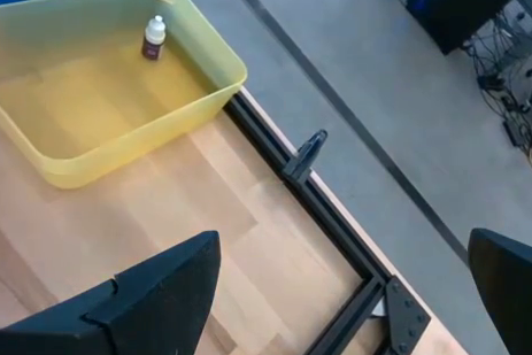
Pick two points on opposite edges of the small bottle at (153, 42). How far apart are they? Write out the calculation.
Actual size ≈ 4.4 cm
Edges: (150, 58), (159, 15)
Size in the image = √((159 - 150)² + (58 - 15)²) = 44 px
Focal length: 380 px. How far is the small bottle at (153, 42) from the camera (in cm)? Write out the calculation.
Distance from the camera = focal length · actual size / size in the image = 380 · 4.4 / 44 = 38.0 cm
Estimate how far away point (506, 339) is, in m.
0.093
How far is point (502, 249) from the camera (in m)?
0.091
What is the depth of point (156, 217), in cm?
31.5
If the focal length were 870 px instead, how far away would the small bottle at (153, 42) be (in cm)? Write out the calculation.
Distance from the camera = focal length · actual size / size in the image = 870 · 4.4 / 44 = 87.0 cm
